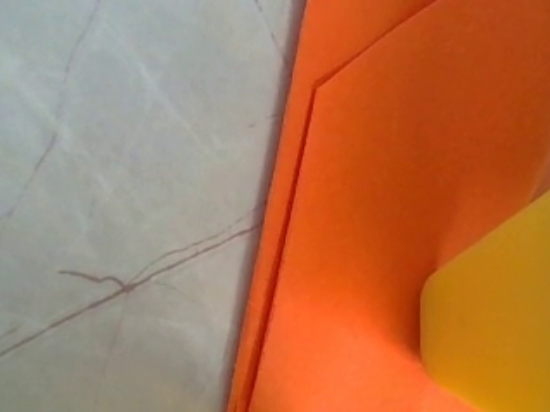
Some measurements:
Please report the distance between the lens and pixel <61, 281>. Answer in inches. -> About 2.8 inches.
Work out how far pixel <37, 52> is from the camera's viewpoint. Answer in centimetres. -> Estimated at 6.7 centimetres.
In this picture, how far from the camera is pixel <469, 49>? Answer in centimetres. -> 10.8 centimetres from the camera.
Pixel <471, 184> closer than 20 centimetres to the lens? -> yes
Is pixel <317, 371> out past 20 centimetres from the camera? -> no
